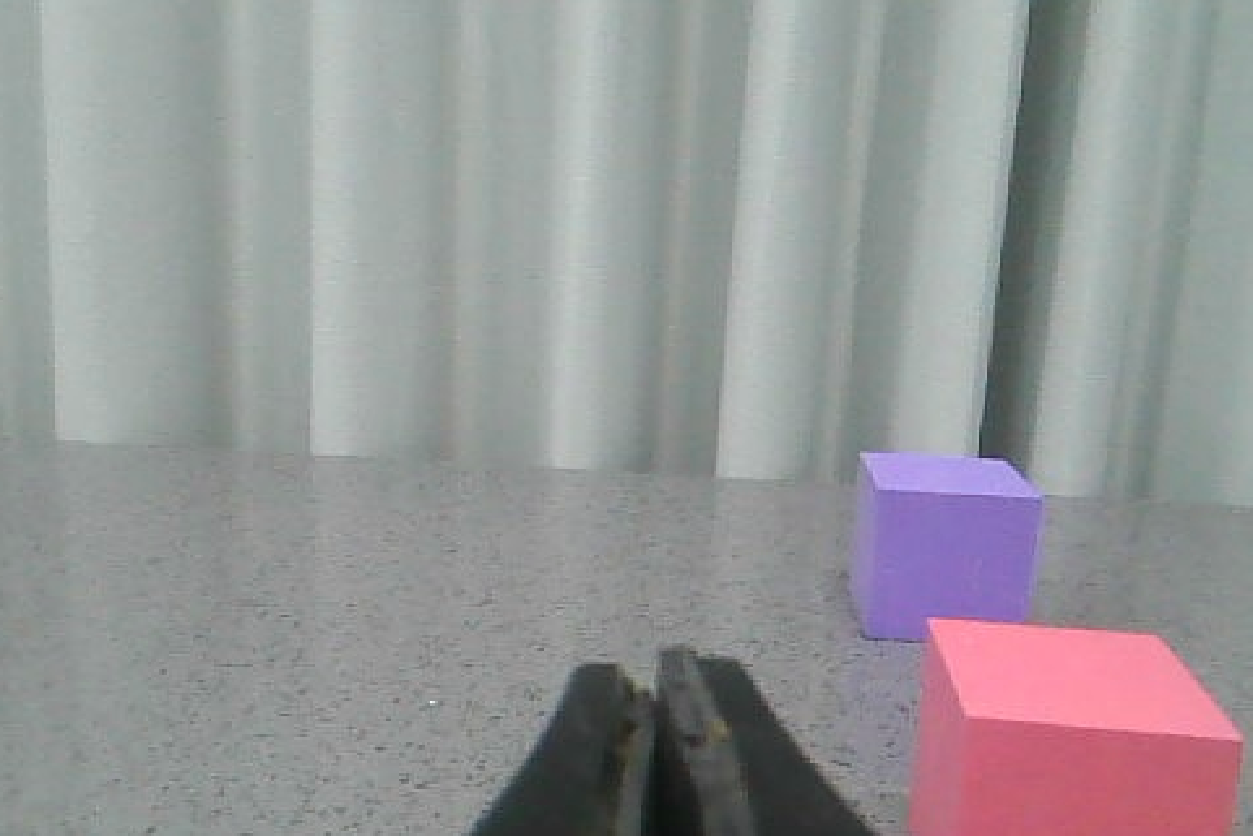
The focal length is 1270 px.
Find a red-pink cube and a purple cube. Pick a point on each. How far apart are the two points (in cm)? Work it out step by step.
Red-pink cube: pixel (1071, 790), depth ≈ 28.7 cm
Purple cube: pixel (941, 548), depth ≈ 48.0 cm
Offset across the image ≈ 4.3 cm
Depth offset = 48.0 − 28.7 = 19.3 cm
Straight-line distance = √(offset across the image² + depth offset²) = √(4.3² + 19.3²) = 19.8 cm
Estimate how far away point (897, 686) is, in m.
0.45
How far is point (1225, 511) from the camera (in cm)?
69.7
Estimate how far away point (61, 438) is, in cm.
72.5
